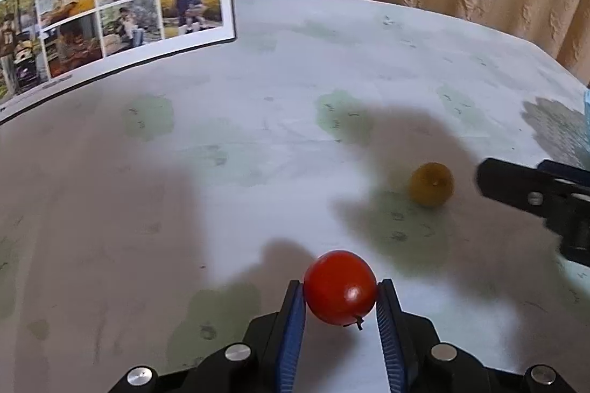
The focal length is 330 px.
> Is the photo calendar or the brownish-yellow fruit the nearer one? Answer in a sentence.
Pretty sure it's the brownish-yellow fruit.
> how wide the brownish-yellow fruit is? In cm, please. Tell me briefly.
Maybe 2.8 cm.
